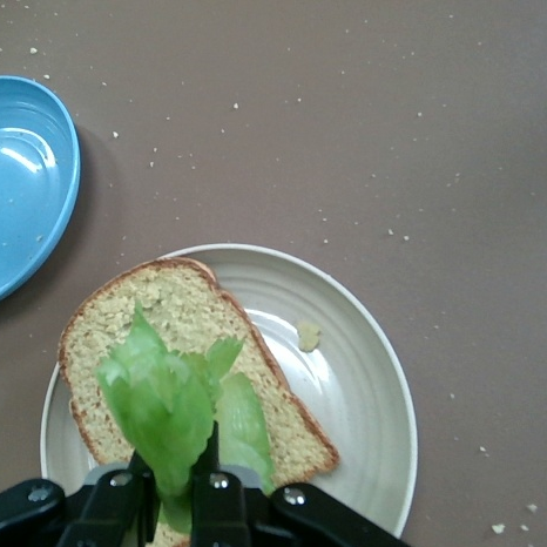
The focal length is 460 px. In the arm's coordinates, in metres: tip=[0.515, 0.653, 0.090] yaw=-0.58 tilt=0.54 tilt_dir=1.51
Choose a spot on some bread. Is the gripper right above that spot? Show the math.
Bread: pixel (176, 308)
Where the gripper would land: (242, 447)
Error right in the picture: about -0.026 m
Error up in the picture: about 0.073 m
Picture right, in the arm's axes = (cos(yaw), sin(yaw)) = (cos(-0.58), sin(-0.58)) = (0.836, -0.548)
Picture up, in the arm's axes = (-sin(yaw), cos(yaw)) = (0.548, 0.836)
Move = error right * picture right + error up * picture up = -0.026 * (0.836, -0.548) + 0.073 * (0.548, 0.836) = (0.018, 0.075) m
Goal = tip + move = (0.515, 0.653) + (0.018, 0.075) = (0.533, 0.728) m
Distance to move = sqrt(0.018^2 + 0.075^2) = 0.077 m
Lined up (within 0.02 m)? 0.077 >= 0.02, so no
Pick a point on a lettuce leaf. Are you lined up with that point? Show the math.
Lettuce leaf: pixel (169, 405)
Where the gripper would land: (242, 447)
Error right in the picture: about 0.016 m, ignoring height (the point only appears left of the landing spot because of the viewpoint)
Error up in the picture: about 0.010 m
Picture right, in the arm's axes = (cos(yaw), sin(yaw)) = (cos(-0.58), sin(-0.58)) = (0.836, -0.548)
Picture up, in the arm's axes = (-sin(yaw), cos(yaw)) = (0.548, 0.836)
Move = error right * picture right + error up * picture up = 0.016 * (0.836, -0.548) + 0.010 * (0.548, 0.836) = (0.019, 0.000) m
Goal = tip + move = (0.515, 0.653) + (0.019, 0.000) = (0.534, 0.653) m
Distance to move = sqrt(0.019^2 + 0.000^2) = 0.019 m
Lined up (within 0.02 m)? 0.019 < 0.02, so yes
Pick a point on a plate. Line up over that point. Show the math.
Plate: pixel (357, 365)
Where the gripper would land: (242, 447)
Error right in the picture: about 0.065 m
Error up in the picture: about 0.039 m
Picture right, in the arm's axes = (cos(yaw), sin(yaw)) = (cos(-0.58), sin(-0.58)) = (0.836, -0.548)
Picture up, in the arm's axes = (-sin(yaw), cos(yaw)) = (0.548, 0.836)
Move = error right * picture right + error up * picture up = 0.065 * (0.836, -0.548) + 0.039 * (0.548, 0.836) = (0.076, -0.003) m
Goal = tip + move = (0.515, 0.653) + (0.076, -0.003) = (0.591, 0.650) m
Distance to move = sqrt(0.076^2 + (-0.003)^2) = 0.076 m
Already lined up (within 0.02 m)? 0.076 >= 0.02, so no
